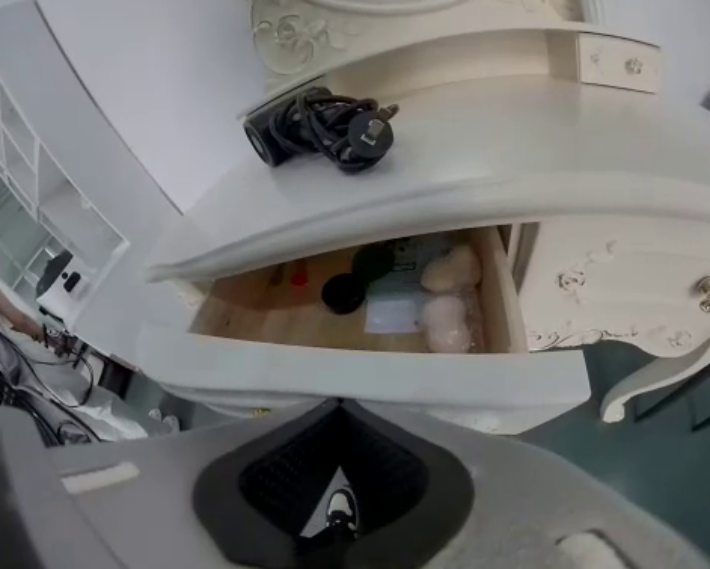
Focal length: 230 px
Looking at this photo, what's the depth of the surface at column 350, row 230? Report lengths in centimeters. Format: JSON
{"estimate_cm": 13.9}
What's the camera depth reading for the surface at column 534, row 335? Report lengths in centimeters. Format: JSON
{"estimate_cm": 21.5}
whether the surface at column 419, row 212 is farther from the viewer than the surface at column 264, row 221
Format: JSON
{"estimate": false}
